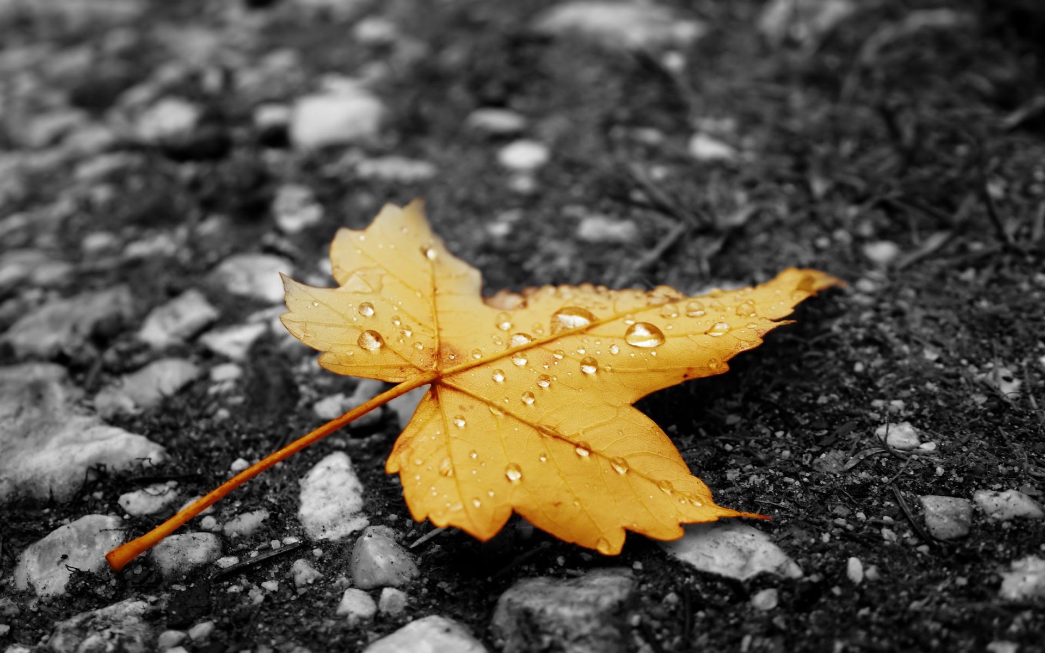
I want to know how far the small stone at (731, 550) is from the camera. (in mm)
139 millimeters
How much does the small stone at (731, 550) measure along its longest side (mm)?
20 millimeters
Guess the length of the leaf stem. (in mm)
53 millimeters
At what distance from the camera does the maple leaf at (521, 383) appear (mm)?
145 millimeters
